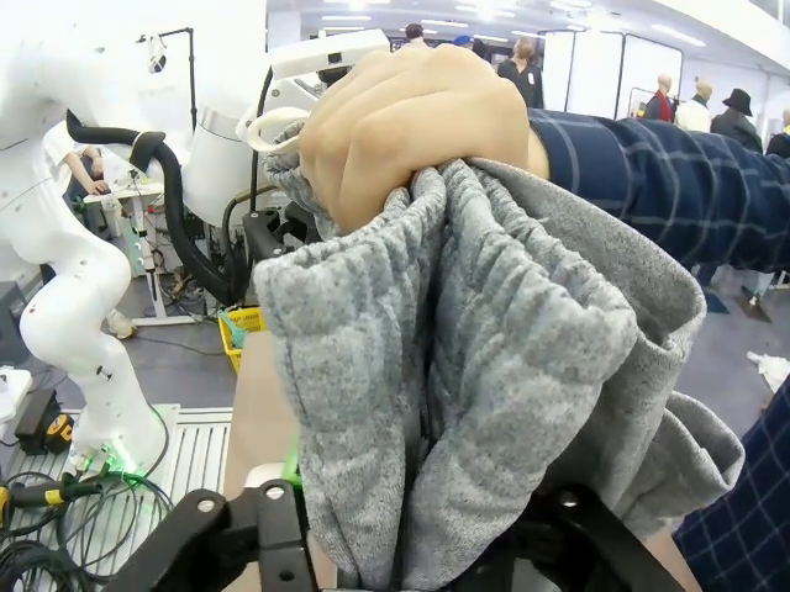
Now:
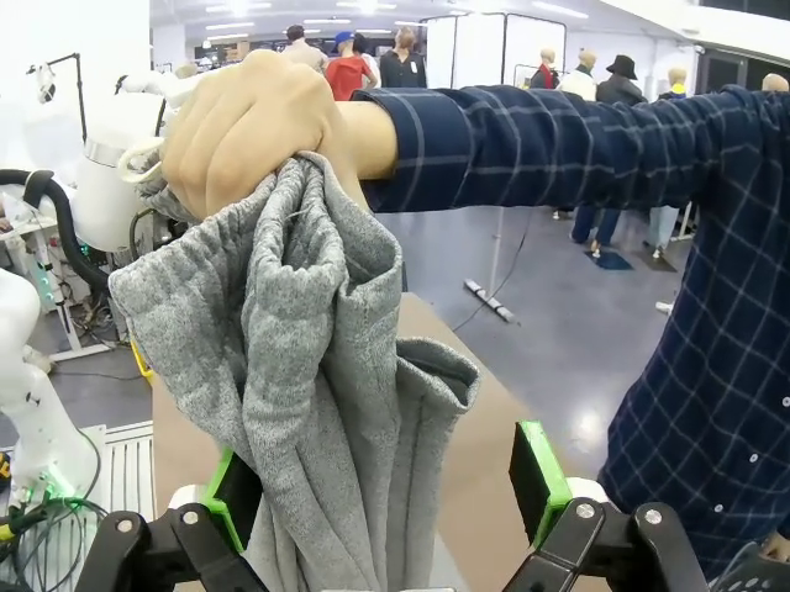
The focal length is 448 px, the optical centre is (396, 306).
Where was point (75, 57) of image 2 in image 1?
[189, 31]
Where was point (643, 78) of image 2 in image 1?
[756, 115]
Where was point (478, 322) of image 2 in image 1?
hidden
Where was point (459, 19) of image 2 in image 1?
[577, 34]
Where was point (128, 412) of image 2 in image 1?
[207, 392]
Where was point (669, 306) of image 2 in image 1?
[761, 361]
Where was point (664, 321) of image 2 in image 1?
[753, 372]
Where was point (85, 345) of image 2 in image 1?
[171, 315]
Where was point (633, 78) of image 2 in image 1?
[748, 114]
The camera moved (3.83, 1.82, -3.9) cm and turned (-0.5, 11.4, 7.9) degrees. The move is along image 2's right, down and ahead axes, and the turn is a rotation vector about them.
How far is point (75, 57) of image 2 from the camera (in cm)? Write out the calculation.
Match in image 1: (189, 31)
Lens distortion: too large to triangulate
Estimated depth ≈ 162.0 cm
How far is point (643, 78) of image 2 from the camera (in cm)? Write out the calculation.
Match in image 1: (756, 115)
Lens distortion: too large to triangulate
Estimated depth ≈ 447.7 cm
